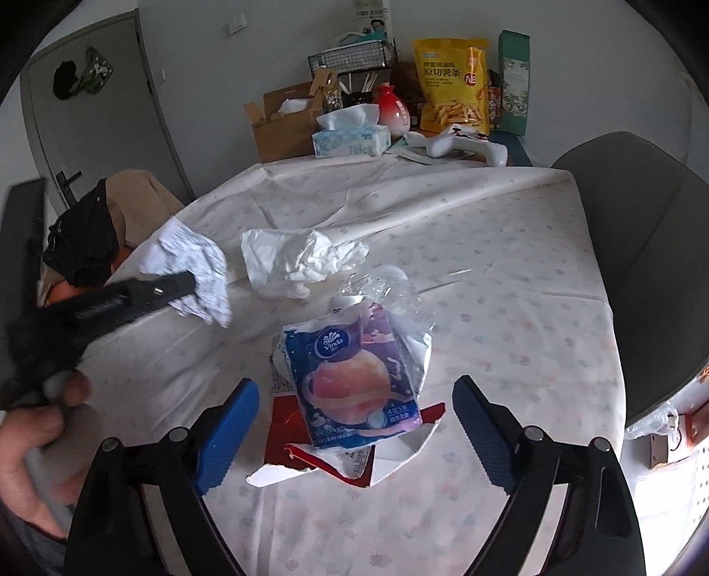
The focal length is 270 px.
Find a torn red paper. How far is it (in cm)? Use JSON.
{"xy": [287, 425], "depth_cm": 15.5}
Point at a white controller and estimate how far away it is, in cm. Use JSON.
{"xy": [461, 144], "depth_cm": 40.4}
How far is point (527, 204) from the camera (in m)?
0.300
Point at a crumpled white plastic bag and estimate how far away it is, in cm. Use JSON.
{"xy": [301, 257], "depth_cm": 21.0}
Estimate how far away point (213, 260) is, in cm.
18.9
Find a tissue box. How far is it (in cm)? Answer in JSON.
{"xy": [350, 139], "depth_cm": 44.9}
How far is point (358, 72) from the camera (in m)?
0.609
